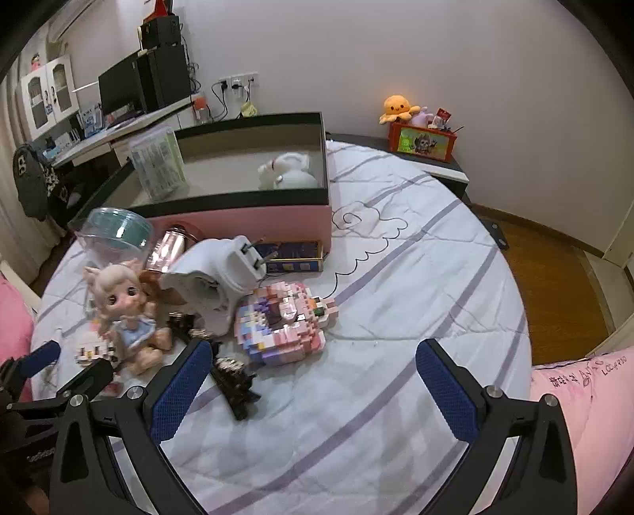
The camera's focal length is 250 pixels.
the pastel brick model, width
(A) 205 mm
(B) 57 mm
(C) 87 mm
(D) 134 mm
B
What's the camera depth reading for the pastel brick model?
(A) 140 mm
(B) 220 mm
A
